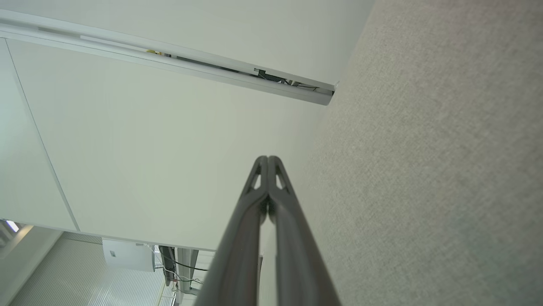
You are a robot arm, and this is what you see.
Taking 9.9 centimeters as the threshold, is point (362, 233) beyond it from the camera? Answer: yes
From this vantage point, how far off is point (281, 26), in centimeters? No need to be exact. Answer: 57 centimeters
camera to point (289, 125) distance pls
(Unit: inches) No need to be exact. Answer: 29 inches
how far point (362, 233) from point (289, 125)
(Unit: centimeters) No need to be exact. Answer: 56 centimeters
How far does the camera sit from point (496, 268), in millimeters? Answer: 102 millimeters
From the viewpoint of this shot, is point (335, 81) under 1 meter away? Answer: yes
